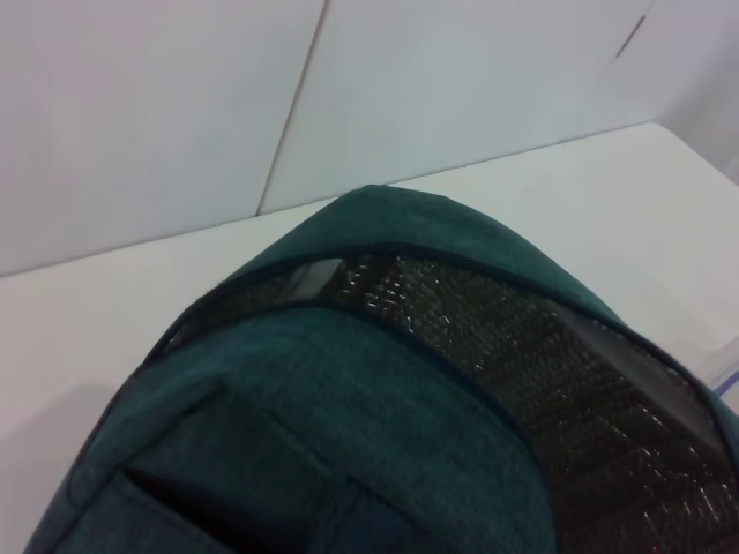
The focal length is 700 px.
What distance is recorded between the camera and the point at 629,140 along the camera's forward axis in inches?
32.20

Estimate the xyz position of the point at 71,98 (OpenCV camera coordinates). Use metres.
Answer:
(-0.138, -0.086, 0.336)

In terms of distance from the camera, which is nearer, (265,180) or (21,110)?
(21,110)

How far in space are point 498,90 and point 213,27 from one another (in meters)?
0.291

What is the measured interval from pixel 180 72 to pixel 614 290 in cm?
40.8

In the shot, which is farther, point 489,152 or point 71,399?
point 489,152

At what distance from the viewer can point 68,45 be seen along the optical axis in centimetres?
31.5

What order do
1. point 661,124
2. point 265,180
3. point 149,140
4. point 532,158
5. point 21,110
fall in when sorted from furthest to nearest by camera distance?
point 661,124 → point 532,158 → point 265,180 → point 149,140 → point 21,110

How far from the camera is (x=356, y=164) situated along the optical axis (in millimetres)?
532

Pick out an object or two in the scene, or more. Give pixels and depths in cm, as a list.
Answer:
- white tiled wall [232,104]: 40.4 cm

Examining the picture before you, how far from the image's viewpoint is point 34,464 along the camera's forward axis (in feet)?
1.097

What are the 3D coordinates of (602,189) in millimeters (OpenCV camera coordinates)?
(243, -91, 717)

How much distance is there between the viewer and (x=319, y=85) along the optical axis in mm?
437

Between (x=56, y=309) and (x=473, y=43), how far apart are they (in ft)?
1.081

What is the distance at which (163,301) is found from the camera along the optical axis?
1.395ft

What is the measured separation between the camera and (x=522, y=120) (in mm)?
647

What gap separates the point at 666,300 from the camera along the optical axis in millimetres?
621

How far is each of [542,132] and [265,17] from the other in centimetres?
39.6
